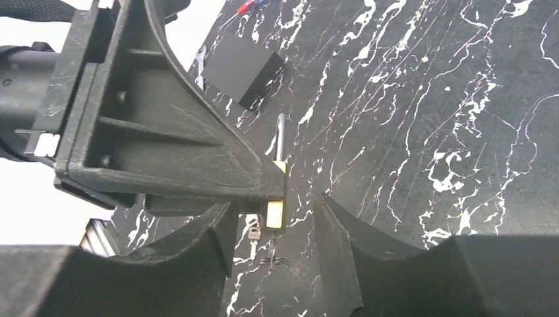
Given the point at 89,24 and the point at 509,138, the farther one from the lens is the point at 509,138.
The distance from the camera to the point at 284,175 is 12.8 centimeters.
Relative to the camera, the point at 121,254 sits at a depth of 55.4 centimeters.
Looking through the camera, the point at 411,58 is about 33.1 centimeters away.
